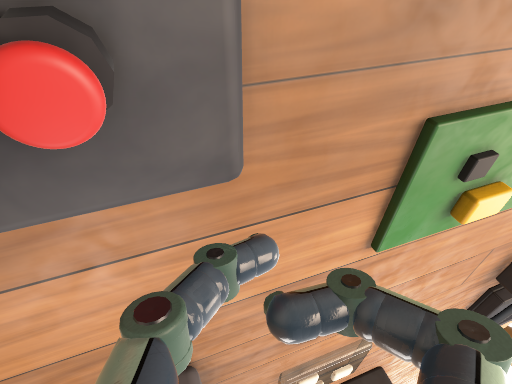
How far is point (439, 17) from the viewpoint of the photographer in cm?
20.0

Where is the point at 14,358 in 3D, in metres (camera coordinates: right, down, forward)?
(-0.221, 0.152, 0.277)

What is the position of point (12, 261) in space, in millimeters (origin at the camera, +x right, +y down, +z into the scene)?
(-166, 47, 206)

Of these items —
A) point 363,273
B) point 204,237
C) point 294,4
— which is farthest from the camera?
point 204,237

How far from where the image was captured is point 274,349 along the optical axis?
0.512 m

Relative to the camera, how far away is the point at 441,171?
30.0 centimetres

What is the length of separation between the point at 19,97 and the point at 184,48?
54mm

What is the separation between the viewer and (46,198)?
0.125 m

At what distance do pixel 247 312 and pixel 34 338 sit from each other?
220 millimetres

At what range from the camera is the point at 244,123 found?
0.200 m

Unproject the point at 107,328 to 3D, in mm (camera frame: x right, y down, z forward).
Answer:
(-146, 134, 298)

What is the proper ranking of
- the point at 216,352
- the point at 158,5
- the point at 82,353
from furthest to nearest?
the point at 216,352
the point at 82,353
the point at 158,5

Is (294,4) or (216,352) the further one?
(216,352)

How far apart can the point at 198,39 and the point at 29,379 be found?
38.1 cm

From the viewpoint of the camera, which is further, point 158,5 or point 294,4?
point 294,4

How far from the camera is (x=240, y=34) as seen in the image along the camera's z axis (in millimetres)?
114

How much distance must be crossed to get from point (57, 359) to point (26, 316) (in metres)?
0.087

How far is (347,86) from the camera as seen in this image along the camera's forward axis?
0.689 ft

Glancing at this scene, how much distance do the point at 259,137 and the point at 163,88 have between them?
0.348ft

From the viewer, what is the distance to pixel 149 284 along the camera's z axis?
276 millimetres

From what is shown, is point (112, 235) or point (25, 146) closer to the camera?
point (25, 146)

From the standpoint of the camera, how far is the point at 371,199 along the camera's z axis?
315mm

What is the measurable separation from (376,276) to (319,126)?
0.324 meters
